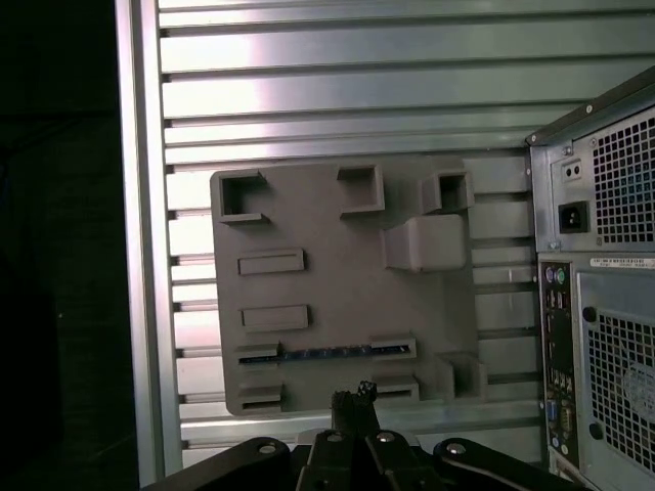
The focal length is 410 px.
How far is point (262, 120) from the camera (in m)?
0.352
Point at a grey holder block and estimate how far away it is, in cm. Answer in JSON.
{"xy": [426, 244], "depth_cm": 20.7}
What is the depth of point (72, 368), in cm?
113.0
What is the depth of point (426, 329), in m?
0.346
